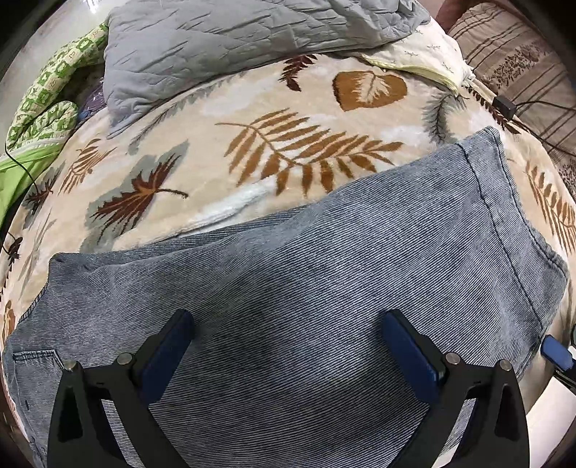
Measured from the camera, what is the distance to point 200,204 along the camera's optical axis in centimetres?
16.7

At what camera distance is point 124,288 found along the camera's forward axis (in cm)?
11.9

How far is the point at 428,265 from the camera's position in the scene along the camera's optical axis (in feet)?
0.339

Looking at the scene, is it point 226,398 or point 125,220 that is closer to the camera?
point 226,398

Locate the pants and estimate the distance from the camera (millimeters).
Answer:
(324, 288), 107 millimeters

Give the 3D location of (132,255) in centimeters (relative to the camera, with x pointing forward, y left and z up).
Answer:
(13.6, 11.7, -1.4)

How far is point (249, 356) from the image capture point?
3.73 inches

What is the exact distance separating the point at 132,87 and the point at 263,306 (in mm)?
401

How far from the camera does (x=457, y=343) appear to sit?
0.258ft

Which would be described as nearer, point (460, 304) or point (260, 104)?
point (460, 304)

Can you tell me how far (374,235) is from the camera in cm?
11.5

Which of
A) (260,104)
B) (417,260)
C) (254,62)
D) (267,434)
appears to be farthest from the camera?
(254,62)

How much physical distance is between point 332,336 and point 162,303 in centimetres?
9.8

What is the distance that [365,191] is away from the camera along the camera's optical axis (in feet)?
0.422

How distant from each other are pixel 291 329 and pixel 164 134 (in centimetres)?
27.5

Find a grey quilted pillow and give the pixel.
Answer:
(233,34)

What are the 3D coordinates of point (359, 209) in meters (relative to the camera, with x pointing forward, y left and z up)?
(0.123, -0.041, 0.015)

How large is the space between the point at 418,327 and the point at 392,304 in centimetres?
1.9

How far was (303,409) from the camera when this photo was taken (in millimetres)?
80
